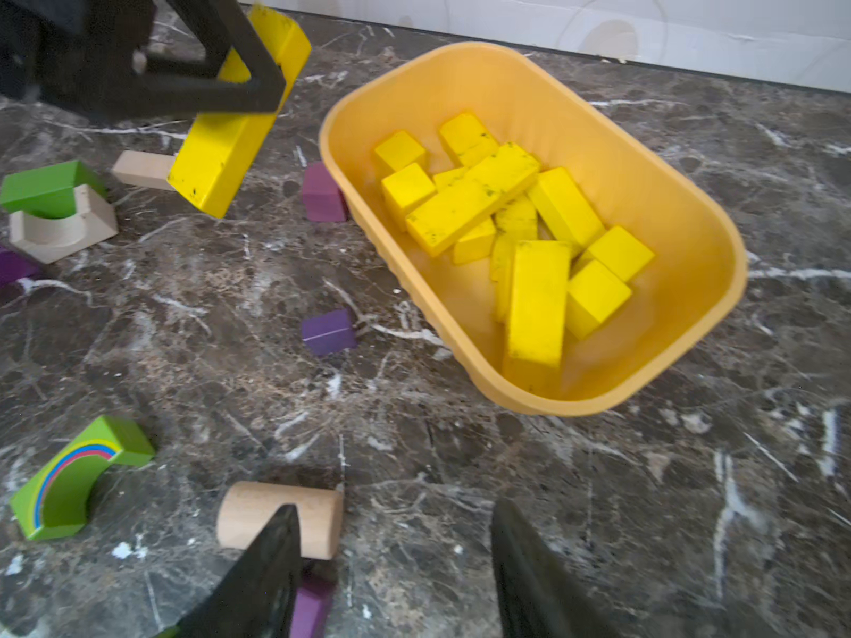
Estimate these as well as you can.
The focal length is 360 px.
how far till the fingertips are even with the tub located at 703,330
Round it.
Around 9 cm forward.
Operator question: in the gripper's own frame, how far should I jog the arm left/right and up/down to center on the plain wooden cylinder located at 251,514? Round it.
The gripper should go 7 cm to the left and 8 cm down.
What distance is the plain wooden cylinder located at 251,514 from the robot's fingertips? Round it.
roughly 12 cm
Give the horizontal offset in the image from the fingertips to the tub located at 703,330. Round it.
Something like 15 cm to the right.
